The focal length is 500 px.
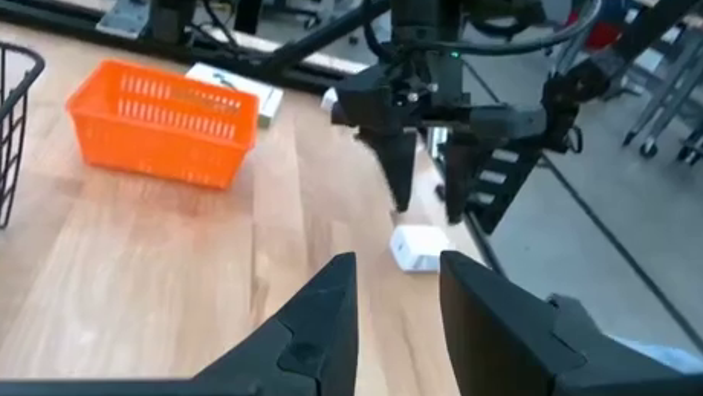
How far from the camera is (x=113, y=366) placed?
0.950ft

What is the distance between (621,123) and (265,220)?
4.584 m

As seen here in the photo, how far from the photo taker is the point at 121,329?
31.0 centimetres

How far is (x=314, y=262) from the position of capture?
0.417 meters

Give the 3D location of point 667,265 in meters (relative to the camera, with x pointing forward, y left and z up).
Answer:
(2.437, -1.552, -0.330)

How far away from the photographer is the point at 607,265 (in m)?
2.256

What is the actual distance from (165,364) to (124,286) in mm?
68

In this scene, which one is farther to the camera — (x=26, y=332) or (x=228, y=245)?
(x=228, y=245)

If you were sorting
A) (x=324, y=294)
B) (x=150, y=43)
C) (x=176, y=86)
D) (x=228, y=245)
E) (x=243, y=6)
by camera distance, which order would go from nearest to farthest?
1. (x=324, y=294)
2. (x=228, y=245)
3. (x=176, y=86)
4. (x=150, y=43)
5. (x=243, y=6)

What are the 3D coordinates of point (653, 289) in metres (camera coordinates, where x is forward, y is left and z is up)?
(2.209, -1.343, -0.408)

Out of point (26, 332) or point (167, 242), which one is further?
point (167, 242)

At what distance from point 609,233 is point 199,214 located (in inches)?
100.00

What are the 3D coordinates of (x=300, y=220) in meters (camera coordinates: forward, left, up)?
(0.455, 0.047, -0.021)

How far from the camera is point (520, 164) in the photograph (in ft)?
2.633

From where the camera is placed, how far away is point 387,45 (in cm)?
37.6

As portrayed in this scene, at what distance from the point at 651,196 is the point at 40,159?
346.7 centimetres

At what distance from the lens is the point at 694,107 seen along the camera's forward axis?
361.9 centimetres

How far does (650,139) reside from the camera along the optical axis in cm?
370.8

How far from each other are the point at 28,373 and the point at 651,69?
15.271 ft

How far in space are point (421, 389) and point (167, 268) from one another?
200 millimetres

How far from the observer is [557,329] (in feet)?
0.229

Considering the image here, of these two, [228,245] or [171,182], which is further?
[171,182]

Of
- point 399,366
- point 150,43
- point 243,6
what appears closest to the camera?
point 399,366
